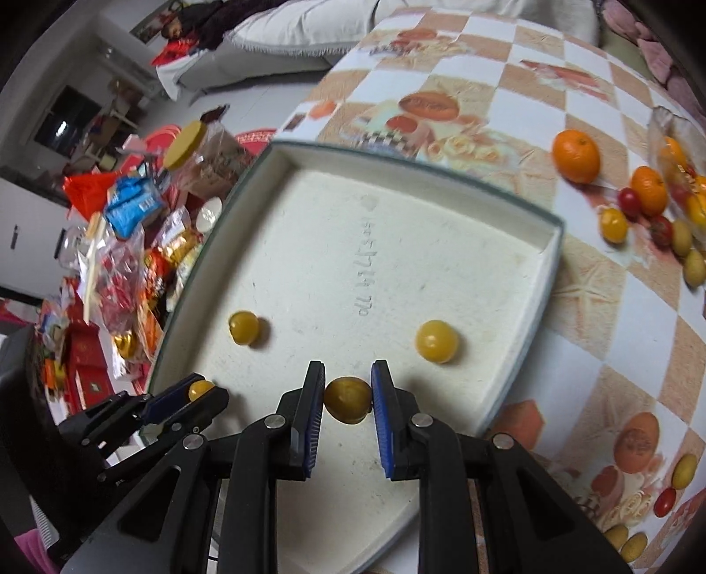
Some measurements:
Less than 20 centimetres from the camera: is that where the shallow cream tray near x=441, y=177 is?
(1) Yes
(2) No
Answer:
1
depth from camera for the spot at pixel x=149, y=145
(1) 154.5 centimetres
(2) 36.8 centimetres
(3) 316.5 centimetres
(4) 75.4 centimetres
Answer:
4
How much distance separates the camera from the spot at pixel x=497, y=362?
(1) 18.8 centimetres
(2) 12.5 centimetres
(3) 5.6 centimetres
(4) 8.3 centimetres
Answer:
2
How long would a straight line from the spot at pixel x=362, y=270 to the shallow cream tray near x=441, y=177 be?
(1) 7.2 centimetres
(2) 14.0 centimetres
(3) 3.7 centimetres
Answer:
1
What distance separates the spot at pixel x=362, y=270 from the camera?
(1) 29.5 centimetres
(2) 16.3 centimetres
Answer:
2
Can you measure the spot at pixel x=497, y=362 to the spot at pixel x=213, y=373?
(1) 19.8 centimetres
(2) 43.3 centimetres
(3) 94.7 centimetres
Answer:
1
